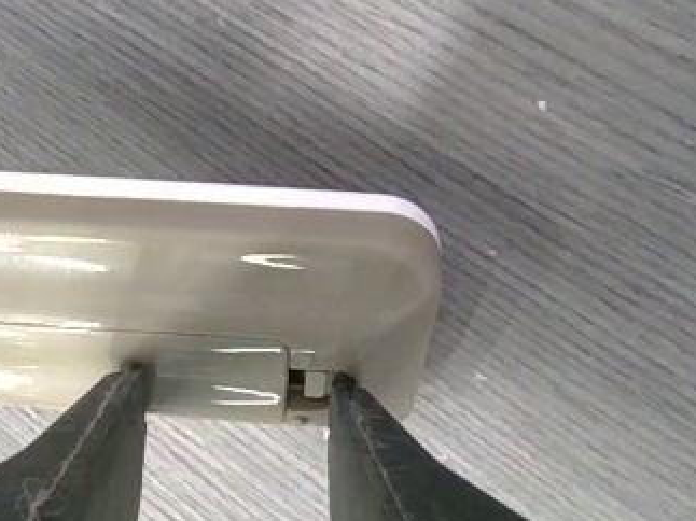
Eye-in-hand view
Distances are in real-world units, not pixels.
the spot at (158, 259)–the spot at (399, 315) distance: 3.6 cm
depth to the spot at (35, 268): 13.5 cm
range to the spot at (399, 315): 13.9 cm
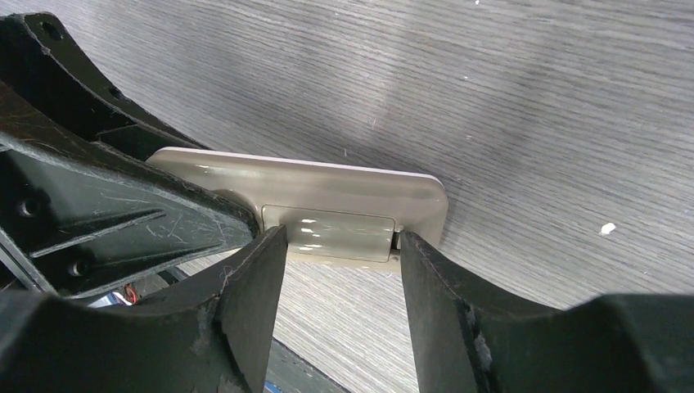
the spot at (262, 154)–the spot at (529, 32) distance: 14.7 cm
depth to the spot at (308, 83): 17.4 cm
range to the spot at (582, 160): 12.7 cm
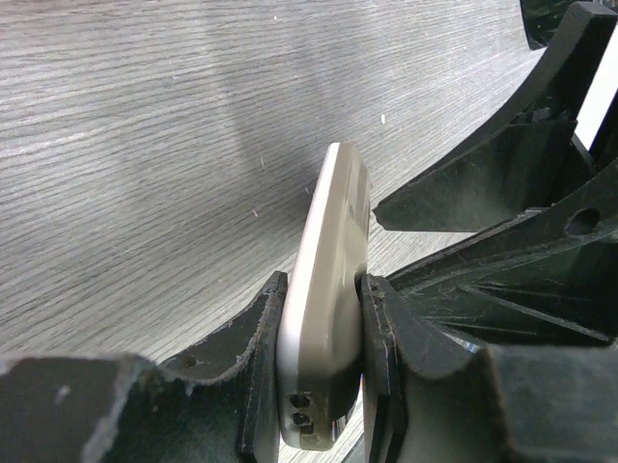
the spot at (136, 341)–the spot at (23, 248) distance: 4.8 cm
depth to the spot at (233, 229): 17.7 cm
range to the spot at (262, 302): 11.5 cm
